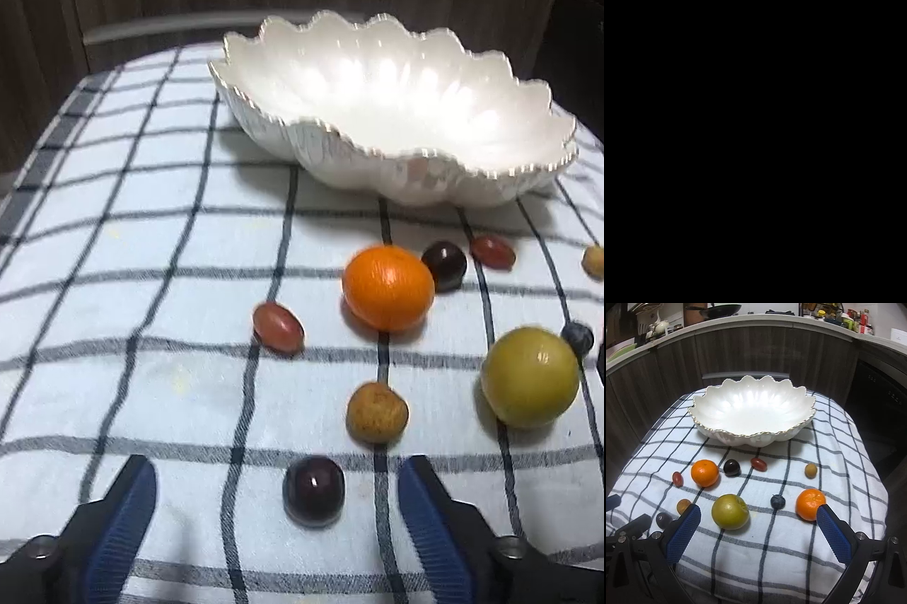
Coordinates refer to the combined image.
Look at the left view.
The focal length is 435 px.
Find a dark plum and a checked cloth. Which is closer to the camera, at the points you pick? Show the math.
Dark plum: at (315, 489), depth: about 15.3 cm
Checked cloth: at (112, 309), depth: about 22.0 cm
Compare the depths: 15.3 < 22.0
Closer to the camera: dark plum
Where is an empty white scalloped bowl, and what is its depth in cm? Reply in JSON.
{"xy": [352, 151], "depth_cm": 20.7}
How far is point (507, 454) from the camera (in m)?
0.18
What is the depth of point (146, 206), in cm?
26.5
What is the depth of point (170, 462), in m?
0.18
